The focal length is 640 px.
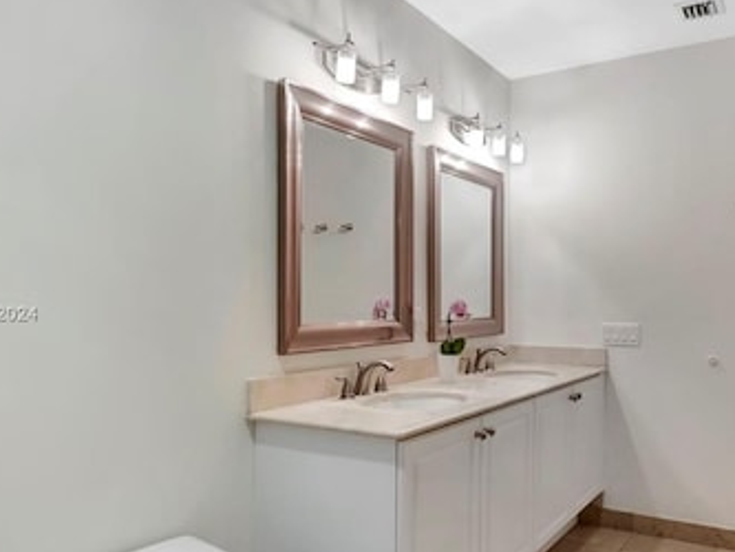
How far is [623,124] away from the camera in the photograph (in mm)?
3123

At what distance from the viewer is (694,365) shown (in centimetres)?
284

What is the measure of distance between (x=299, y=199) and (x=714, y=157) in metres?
1.99

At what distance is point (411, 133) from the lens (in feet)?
8.86

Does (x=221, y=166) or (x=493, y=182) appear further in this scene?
(x=493, y=182)

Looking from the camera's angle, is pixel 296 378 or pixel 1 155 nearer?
pixel 1 155

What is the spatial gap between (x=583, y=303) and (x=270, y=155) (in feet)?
6.08

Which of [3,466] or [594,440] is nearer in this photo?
[3,466]

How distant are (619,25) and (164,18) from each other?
1949 millimetres

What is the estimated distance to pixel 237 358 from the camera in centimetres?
197

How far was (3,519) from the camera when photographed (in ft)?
4.76

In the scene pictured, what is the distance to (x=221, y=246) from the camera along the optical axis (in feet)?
6.38

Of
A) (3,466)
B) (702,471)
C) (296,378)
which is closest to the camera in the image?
(3,466)

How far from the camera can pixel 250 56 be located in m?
2.06

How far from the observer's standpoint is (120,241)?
5.58 feet

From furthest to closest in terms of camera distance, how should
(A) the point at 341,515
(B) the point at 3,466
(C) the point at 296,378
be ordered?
(C) the point at 296,378 → (A) the point at 341,515 → (B) the point at 3,466

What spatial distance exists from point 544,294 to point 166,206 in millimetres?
2126

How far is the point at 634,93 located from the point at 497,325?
1.35 meters

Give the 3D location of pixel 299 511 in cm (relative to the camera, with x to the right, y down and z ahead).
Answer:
(-19, 69, 187)

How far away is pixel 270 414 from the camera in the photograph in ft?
6.53

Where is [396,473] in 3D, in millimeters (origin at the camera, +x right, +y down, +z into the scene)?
(83, 521, 1664)

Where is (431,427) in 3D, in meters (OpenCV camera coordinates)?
(0.18, 0.42, 1.74)

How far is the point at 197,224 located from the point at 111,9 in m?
0.55
